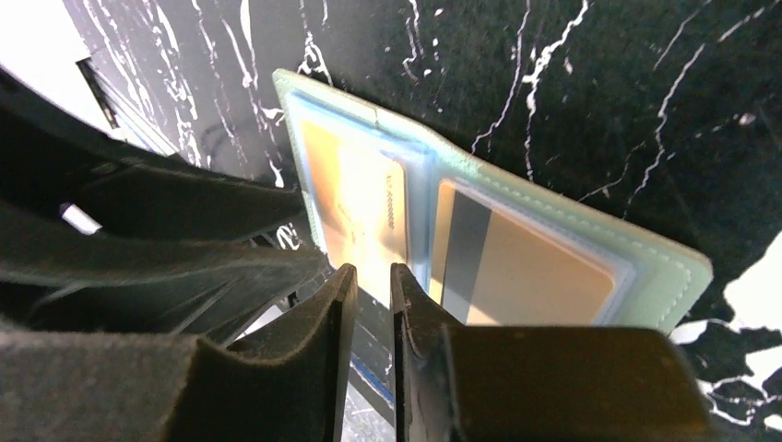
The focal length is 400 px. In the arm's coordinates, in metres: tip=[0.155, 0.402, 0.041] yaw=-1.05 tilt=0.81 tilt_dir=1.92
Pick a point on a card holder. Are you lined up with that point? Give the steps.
Card holder: pixel (522, 260)
Going straight down, the gripper lands at: (405, 247)
Gap right in the picture ≈ 0.045 m
Gap up in the picture ≈ 0.026 m (as if seen from straight overhead; perspective puts the point's pixel below the landing spot)
Picture right, in the arm's axes = (cos(yaw), sin(yaw)) = (cos(-1.05), sin(-1.05)) = (0.498, -0.867)
Picture up, in the arm's axes = (-sin(yaw), cos(yaw)) = (0.867, 0.498)
Move = gap right × picture right + gap up × picture up = 0.045 × (0.498, -0.867) + 0.026 × (0.867, 0.498) = (0.045, -0.026) m
New position = tip + move = (0.155, 0.402) + (0.045, -0.026) = (0.200, 0.376) m
Length of the move = √(0.045² + (-0.026)²) = 0.052 m
Lined up (within 0.02 m)? 0.052 ≥ 0.02, so no
